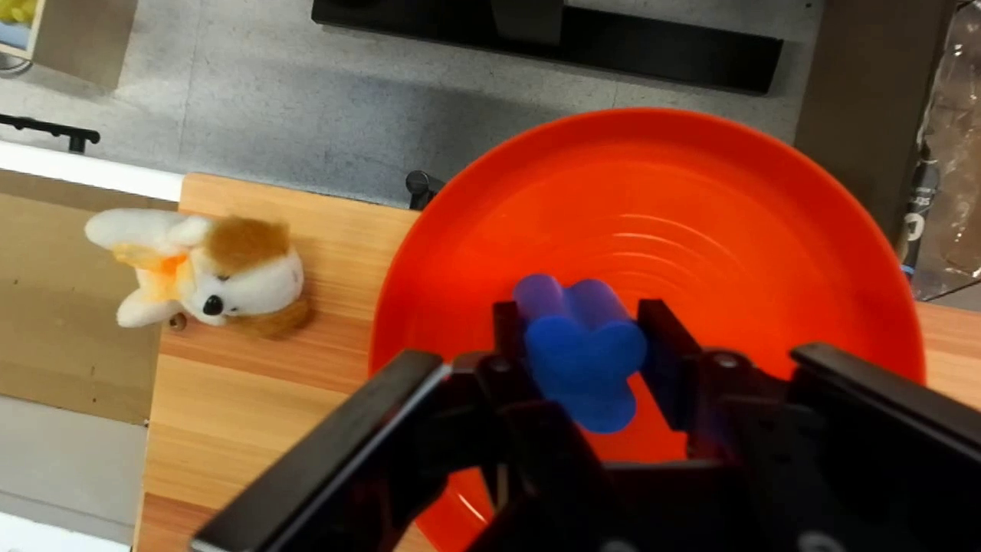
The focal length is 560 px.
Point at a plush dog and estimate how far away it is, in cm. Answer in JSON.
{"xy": [200, 267], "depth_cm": 18.9}
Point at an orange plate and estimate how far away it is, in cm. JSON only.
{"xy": [758, 245], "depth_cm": 18.8}
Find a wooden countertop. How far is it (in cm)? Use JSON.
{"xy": [246, 415], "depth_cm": 22.3}
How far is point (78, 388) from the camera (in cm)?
33.0
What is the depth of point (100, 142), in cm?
79.6
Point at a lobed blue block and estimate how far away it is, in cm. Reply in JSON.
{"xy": [585, 360], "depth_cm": 15.4}
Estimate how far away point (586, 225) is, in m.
0.201
